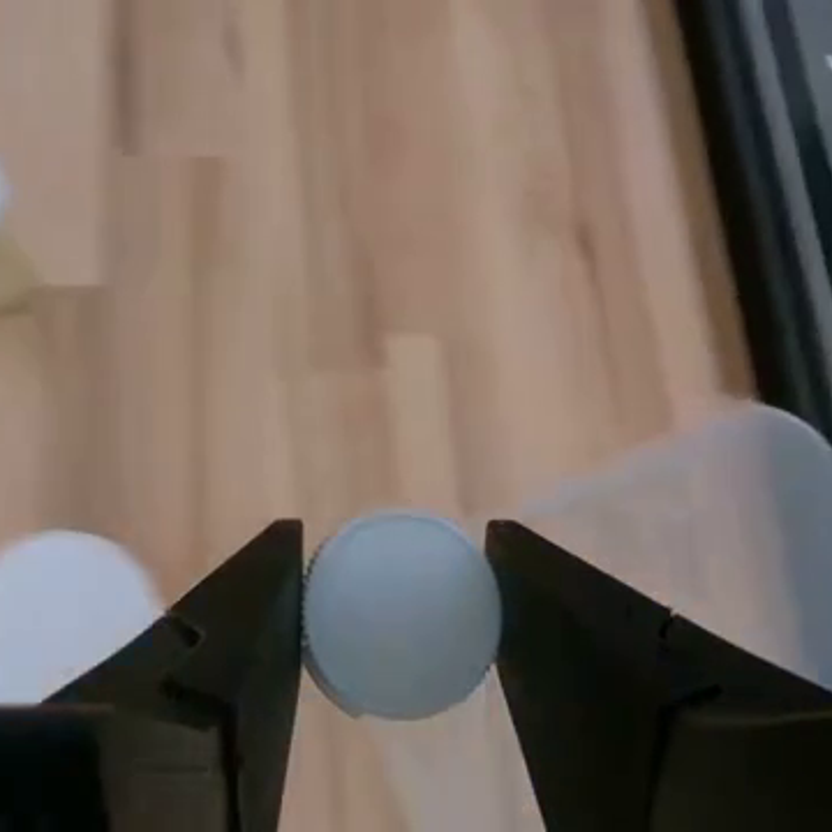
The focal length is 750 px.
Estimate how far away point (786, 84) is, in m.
0.335
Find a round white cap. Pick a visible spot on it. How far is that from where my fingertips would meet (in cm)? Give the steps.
Where the fingertips would meet: at (406, 550), depth ≈ 10.9 cm
Round white cap: at (400, 602), depth ≈ 9.3 cm
Forward = object depth − fingertip depth = 9.3 − 10.9 = -1.6 cm
Right of the fingertips ≈ -0.2 cm
Down from the fingertips ≈ 0.4 cm
Distance = √(forward² + right² + down²) = √((-1.6)² + (-0.2)² + 0.4²) = 1.7 cm
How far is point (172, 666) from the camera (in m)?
0.063
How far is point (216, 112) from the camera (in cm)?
28.4
